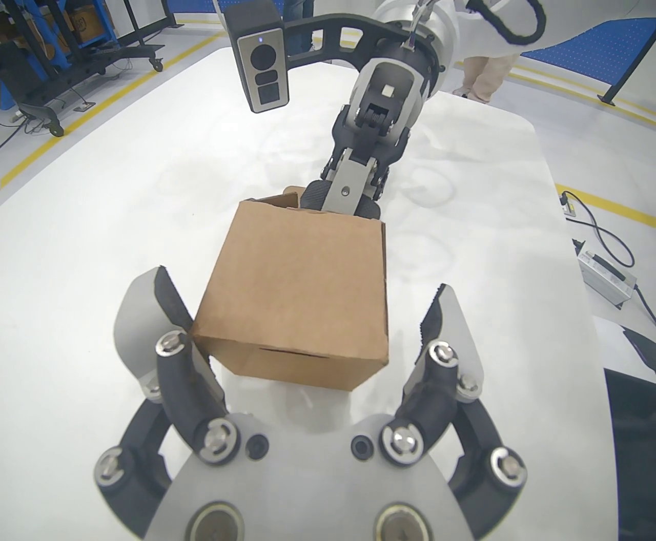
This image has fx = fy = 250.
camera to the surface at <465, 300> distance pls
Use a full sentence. The surface at <465, 300> is at a depth of 20.8 centimetres.
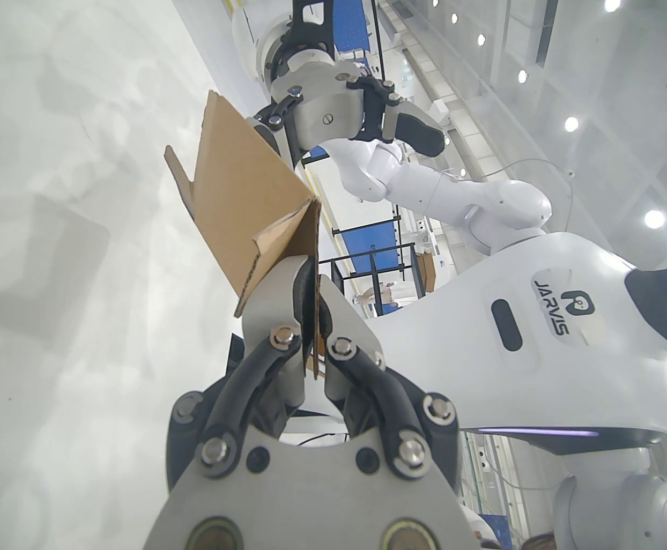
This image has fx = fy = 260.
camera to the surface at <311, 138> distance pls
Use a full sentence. The surface at <311, 138> is at a depth of 20.5 centimetres.
